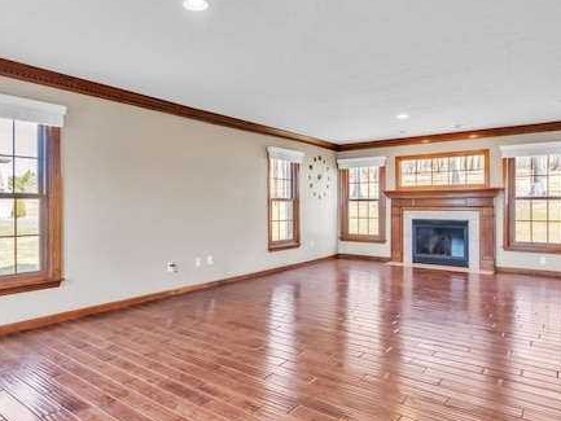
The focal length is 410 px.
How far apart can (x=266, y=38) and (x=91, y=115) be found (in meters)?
2.18

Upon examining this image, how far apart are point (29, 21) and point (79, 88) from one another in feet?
4.47

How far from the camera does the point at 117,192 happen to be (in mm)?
4415

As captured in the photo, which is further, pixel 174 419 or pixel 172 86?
pixel 172 86

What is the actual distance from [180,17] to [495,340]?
3.59 meters

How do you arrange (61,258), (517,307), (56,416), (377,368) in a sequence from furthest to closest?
(517,307) > (61,258) > (377,368) > (56,416)

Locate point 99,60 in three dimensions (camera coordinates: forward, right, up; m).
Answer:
(3.49, -1.61, 1.33)

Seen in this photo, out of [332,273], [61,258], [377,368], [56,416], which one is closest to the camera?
[56,416]

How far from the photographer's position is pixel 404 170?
809 centimetres

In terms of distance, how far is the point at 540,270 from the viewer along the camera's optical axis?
22.5ft

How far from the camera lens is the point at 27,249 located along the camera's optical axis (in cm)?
375

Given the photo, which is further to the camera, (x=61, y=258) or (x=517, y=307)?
(x=517, y=307)

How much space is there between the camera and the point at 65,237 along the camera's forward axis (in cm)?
394

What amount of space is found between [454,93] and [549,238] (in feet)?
11.5

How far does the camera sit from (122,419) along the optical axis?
86.8 inches

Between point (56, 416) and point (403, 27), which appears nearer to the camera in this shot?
point (56, 416)

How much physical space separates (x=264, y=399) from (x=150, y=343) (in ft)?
4.38

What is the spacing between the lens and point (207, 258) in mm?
5643

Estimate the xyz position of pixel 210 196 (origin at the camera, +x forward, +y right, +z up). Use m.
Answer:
(5.68, -0.99, 0.20)

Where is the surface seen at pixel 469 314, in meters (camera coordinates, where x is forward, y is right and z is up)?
(4.50, 1.96, -1.08)

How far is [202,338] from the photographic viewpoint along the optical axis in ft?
11.6

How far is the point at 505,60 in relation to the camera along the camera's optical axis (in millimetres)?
3753

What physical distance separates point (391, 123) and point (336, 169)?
2.41 metres
